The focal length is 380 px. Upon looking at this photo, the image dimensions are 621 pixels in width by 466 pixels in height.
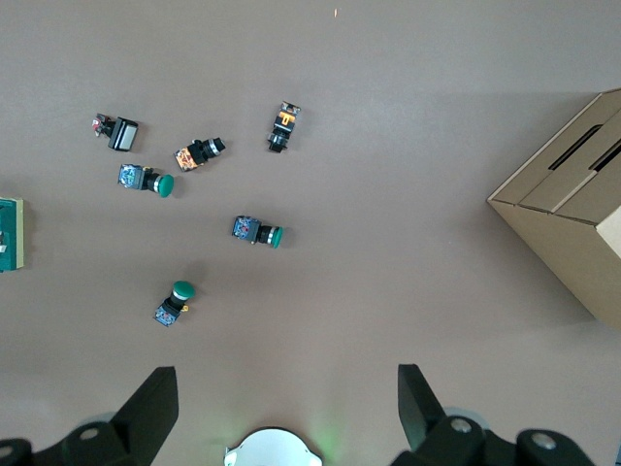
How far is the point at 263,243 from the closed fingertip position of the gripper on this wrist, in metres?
0.471

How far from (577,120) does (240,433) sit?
2.643 feet

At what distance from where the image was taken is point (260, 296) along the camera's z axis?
666 mm

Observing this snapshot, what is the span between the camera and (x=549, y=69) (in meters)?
0.588

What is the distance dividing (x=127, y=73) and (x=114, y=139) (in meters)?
0.109

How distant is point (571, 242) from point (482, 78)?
0.954 feet

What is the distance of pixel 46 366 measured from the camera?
69.6cm

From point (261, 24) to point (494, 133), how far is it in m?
0.409

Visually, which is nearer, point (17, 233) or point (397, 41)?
point (397, 41)

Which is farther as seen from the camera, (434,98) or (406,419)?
(434,98)

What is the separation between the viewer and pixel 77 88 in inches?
23.39

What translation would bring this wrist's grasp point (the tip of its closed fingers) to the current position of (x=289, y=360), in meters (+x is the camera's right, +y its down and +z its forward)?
(-0.032, 0.173, 0.528)

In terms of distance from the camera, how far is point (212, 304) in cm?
66.9

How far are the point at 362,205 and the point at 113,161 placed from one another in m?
0.421

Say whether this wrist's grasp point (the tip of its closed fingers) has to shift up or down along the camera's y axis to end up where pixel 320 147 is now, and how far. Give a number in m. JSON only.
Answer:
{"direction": "up", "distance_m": 0.202}

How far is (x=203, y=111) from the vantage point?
23.69 inches

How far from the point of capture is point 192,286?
661 millimetres

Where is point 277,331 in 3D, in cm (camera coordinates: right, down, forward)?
(-6.3, 17.5, 68.0)

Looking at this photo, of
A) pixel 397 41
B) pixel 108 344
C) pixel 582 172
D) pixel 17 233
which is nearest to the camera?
pixel 582 172

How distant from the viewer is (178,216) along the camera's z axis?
2.089ft

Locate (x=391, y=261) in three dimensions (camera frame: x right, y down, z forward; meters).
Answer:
(0.136, 0.047, 0.653)

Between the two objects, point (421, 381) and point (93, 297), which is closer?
point (421, 381)

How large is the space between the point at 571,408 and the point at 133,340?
83.6 centimetres

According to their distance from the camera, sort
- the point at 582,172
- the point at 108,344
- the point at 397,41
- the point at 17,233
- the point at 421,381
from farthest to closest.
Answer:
1. the point at 108,344
2. the point at 17,233
3. the point at 397,41
4. the point at 582,172
5. the point at 421,381

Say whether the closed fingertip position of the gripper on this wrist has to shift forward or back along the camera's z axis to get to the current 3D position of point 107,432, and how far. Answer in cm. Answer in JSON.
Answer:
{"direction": "back", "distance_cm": 6.0}

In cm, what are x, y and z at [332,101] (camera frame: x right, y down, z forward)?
(3.1, -21.3, 59.9)

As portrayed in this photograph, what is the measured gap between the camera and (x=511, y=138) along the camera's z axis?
0.610 metres
